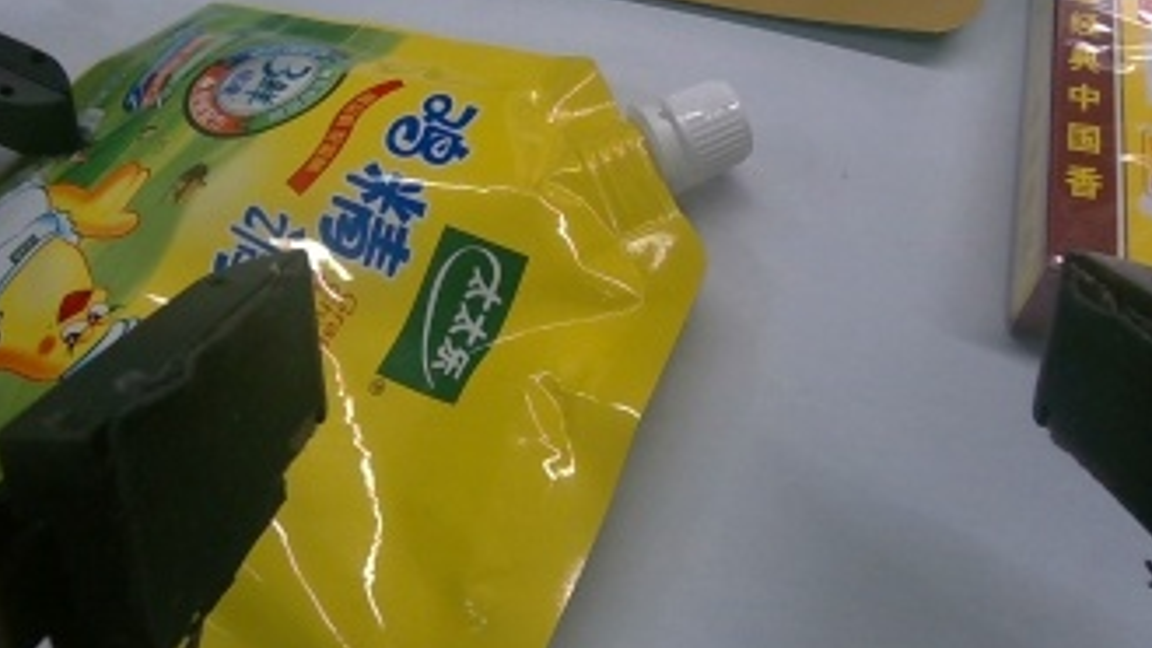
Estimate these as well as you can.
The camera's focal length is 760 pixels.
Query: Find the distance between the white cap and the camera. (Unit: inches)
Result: 6.4
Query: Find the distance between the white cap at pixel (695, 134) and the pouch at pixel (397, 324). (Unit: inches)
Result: 2.9
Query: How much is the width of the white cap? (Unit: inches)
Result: 0.8
